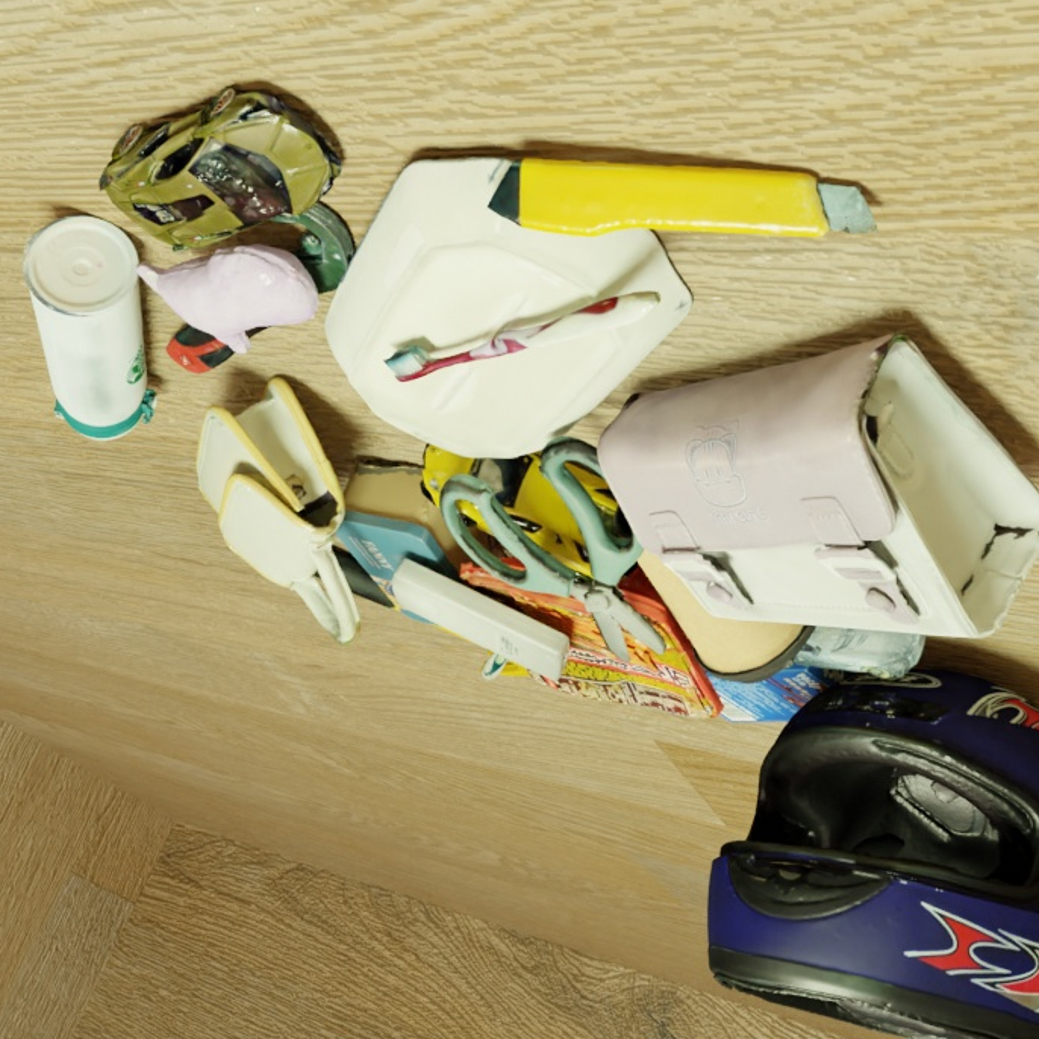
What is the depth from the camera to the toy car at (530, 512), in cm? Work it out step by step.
Edges: (424, 450), (637, 560)
Actual size across the view ≈ 15.2 cm
Size in pixels = √((637 − 424)² + (560 − 450)²) = 240 px
Focal length ≈ 1390 px
Depth = focal length × actual size ÷ size in pixels = 1390 × 15.2 ÷ 240 = 88.0 cm
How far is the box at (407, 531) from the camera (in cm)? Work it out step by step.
Edges: (401, 461), (401, 609)
Actual size across the view ≈ 11.1 cm
Size in pixels = 609 − 461 = 148 px
Depth = focal length × actual size ÷ size in pixels = 1390 × 11.1 ÷ 148 = 104.2 cm
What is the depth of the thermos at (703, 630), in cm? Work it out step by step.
Edges: (638, 562), (805, 640)
Actual size across the view ≈ 11.5 cm
Size in pixels = √((805 − 638)² + (640 − 562)²) = 184 px
Depth = focal length × actual size ÷ size in pixels = 1390 × 11.5 ÷ 184 = 86.9 cm
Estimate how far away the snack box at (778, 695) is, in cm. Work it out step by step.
Edges: (714, 691), (834, 678)
Actual size across the view ≈ 9.3 cm
Size in pixels = √((834 − 714)² + (691 − 678)²) = 121 px
Depth = focal length × actual size ÷ size in pixels = 1390 × 9.3 ÷ 121 = 106.8 cm
